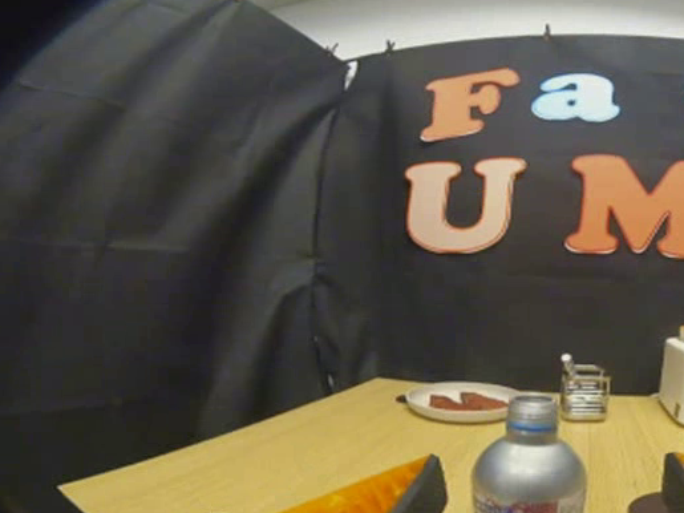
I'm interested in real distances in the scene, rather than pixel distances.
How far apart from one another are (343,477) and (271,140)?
96.8 cm

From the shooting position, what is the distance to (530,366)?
821 millimetres

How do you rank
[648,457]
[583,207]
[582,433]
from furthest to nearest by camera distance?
[583,207] > [582,433] > [648,457]

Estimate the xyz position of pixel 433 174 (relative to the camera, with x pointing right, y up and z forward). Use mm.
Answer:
(198, 245, 1029)

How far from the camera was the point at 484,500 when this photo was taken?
162 millimetres

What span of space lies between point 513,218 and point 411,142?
0.392 metres

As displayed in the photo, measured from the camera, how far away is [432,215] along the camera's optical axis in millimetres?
1003

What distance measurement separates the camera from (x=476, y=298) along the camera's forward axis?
0.905 m

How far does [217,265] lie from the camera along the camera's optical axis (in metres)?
0.934

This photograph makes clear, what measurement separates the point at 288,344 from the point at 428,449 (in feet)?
2.066

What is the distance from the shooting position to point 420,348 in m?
0.967

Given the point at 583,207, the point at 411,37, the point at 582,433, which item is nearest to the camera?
the point at 582,433

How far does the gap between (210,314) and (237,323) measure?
0.075m

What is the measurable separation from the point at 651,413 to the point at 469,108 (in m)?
0.975

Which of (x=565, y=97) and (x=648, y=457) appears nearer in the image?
(x=648, y=457)

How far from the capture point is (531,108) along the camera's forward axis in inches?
37.84

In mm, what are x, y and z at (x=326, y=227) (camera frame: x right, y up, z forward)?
(-45, 93, 1160)

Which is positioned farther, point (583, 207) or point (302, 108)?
point (302, 108)

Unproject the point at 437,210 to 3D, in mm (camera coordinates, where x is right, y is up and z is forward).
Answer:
(208, 132, 999)

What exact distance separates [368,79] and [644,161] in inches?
34.15

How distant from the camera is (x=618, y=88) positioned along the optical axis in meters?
0.871

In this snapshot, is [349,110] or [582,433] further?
[349,110]

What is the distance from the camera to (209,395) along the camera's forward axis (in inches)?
33.70
